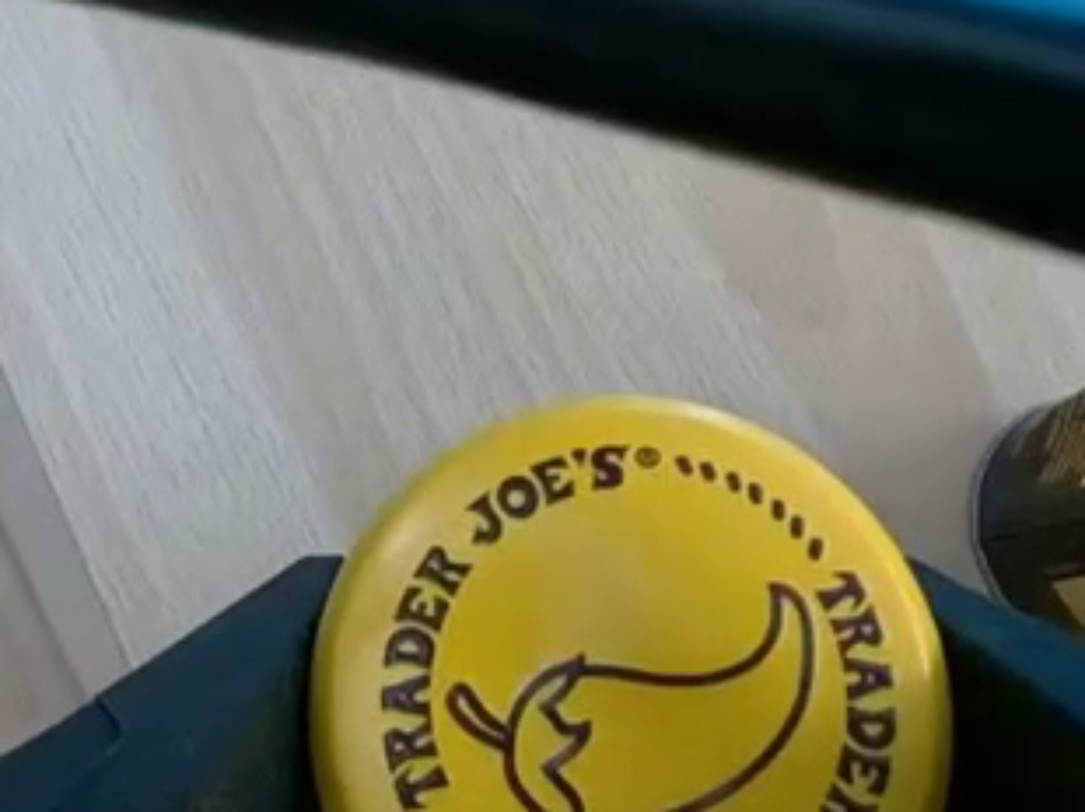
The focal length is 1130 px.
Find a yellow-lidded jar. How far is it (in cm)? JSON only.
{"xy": [631, 708], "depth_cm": 7.7}
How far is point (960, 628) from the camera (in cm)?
8.7
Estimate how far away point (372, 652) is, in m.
0.080
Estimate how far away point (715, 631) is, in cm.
7.9
